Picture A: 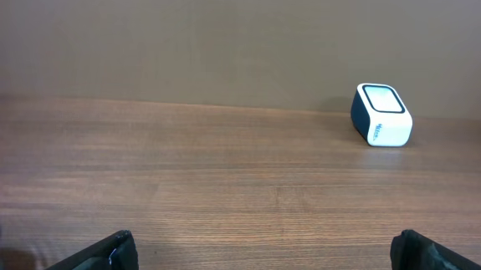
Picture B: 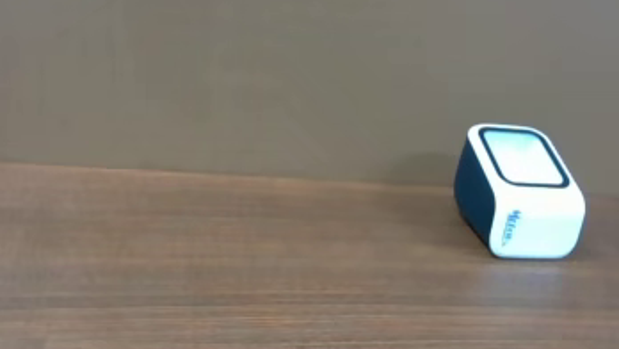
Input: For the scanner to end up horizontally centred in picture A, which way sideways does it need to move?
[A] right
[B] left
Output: [B] left
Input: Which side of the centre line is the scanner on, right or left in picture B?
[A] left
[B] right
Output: [B] right
